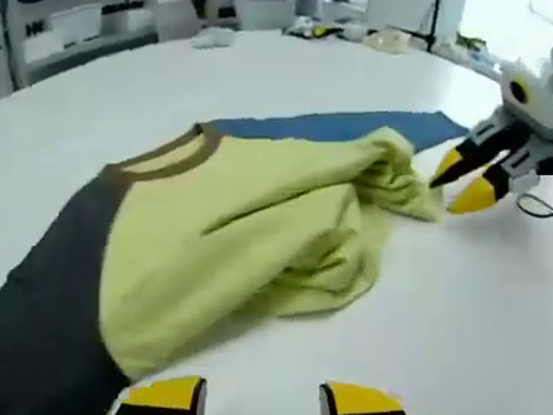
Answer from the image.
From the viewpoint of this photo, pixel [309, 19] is 111 cm away.
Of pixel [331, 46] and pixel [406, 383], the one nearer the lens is pixel [406, 383].
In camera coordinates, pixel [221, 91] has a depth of 49 cm.
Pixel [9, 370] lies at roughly 12 cm from the camera.
